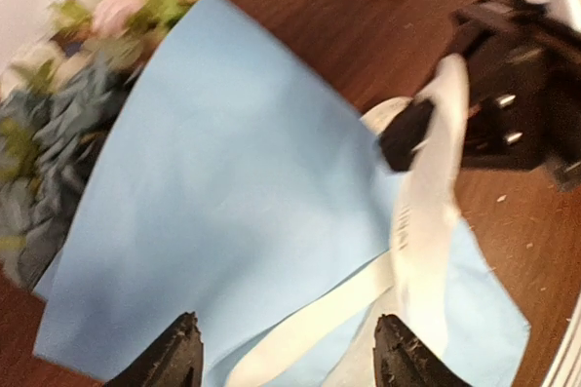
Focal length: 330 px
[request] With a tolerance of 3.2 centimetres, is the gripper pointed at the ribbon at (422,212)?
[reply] nope
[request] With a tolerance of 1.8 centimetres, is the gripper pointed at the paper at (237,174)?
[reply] nope
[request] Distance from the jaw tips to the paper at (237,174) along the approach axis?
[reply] About 8.2 centimetres.
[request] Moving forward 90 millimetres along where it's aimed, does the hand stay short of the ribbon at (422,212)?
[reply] nope
